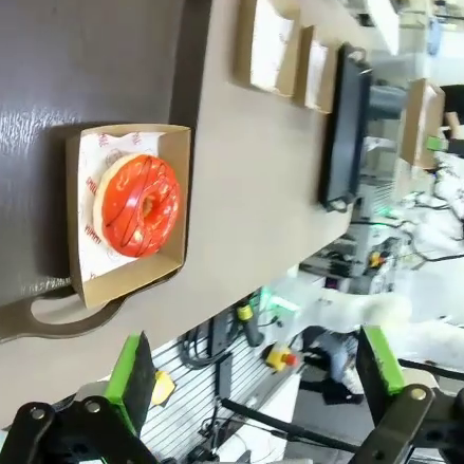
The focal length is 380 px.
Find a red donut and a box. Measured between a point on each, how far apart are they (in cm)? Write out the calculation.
Red donut: at (137, 193), depth ≈ 30.9 cm
Box: at (137, 274), depth ≈ 35.4 cm
Gap in the image plane ≈ 7.6 cm
Depth gap = 35.4 - 30.9 = 4.5 cm
Total distance = √(gap in the image plane² + depth gap²) = √(7.6² + 4.5²) = 8.8 cm
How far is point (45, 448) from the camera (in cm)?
7.5
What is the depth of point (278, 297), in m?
1.070
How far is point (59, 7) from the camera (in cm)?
23.9
